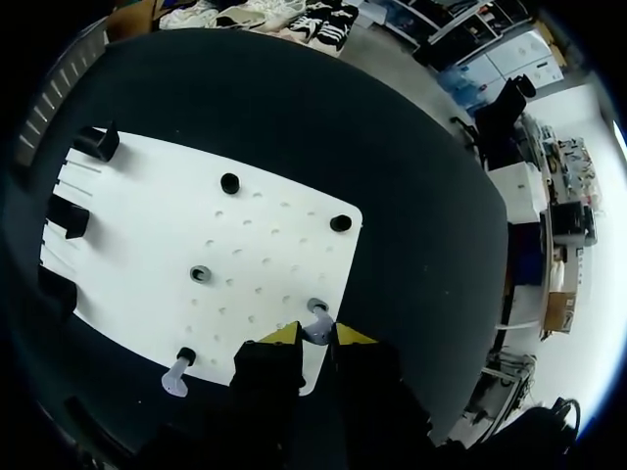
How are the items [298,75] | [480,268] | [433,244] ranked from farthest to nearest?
[480,268], [433,244], [298,75]

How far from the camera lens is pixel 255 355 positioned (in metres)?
0.08

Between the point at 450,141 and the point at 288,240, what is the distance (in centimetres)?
28.0

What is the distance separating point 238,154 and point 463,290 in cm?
29.5

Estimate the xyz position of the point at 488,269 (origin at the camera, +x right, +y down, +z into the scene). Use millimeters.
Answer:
(278, 39, 251)

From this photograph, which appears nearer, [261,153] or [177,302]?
[177,302]

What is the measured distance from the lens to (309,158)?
0.507ft

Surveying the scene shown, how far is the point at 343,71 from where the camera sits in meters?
0.17

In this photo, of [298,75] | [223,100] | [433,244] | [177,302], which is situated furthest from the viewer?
[433,244]

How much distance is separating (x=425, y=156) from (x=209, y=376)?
0.30 m

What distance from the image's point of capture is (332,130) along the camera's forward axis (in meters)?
0.16

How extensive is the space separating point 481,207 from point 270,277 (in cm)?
32.7

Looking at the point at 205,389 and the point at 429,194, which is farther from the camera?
the point at 429,194

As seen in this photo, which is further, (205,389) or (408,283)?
(408,283)

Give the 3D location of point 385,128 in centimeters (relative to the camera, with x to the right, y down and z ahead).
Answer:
(7.1, -12.4, 18.5)

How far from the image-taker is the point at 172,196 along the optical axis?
11.2cm

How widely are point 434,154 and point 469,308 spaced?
0.714 ft

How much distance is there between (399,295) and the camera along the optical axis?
0.18m

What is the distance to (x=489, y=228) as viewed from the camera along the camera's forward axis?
0.26 meters

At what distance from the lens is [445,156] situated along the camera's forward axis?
0.727 feet

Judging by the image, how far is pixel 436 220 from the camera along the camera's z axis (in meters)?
0.20

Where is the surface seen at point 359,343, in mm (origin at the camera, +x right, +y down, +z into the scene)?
(20, 48, 93)

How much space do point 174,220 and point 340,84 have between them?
0.20 meters
